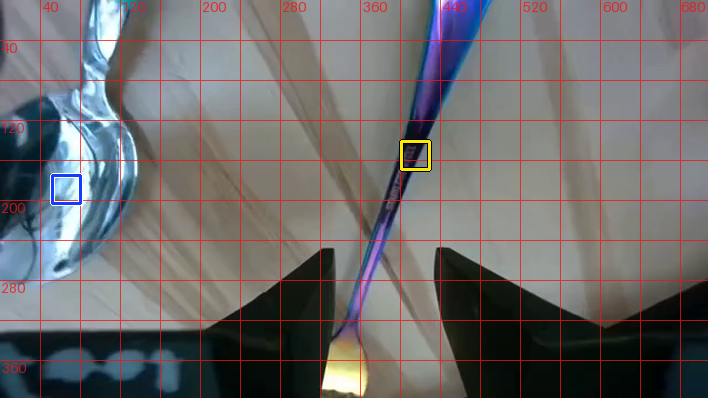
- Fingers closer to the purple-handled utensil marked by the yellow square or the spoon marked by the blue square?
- That would be the purple-handled utensil.
